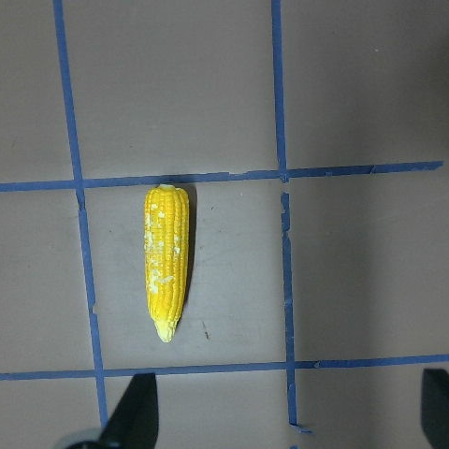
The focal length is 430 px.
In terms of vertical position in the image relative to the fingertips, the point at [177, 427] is further down.
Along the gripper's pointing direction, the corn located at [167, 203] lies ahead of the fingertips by 30.9 cm.
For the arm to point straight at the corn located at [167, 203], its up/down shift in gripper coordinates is 4.7 cm up.
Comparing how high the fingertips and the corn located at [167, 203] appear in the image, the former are lower.
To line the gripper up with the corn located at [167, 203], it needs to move 10.5 cm left.
